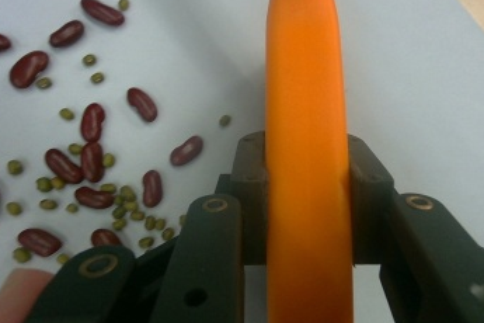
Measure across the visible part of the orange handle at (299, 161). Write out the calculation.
Actual size ≈ 1.9 cm
Endpoints: (265, 162), (348, 161)
Size in the image = √((348 - 265)² + (162 - 161)²) = 83 px
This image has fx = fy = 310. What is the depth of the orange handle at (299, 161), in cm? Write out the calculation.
Distance from the camera = focal length × actual size / size in the image = 310 × 1.9 / 83 = 7.1 cm
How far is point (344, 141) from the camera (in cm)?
7.0
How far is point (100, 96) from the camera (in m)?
0.126
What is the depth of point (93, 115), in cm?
12.1
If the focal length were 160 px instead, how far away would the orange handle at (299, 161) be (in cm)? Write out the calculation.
Distance from the camera = focal length × actual size / size in the image = 160 × 1.9 / 83 = 3.7 cm
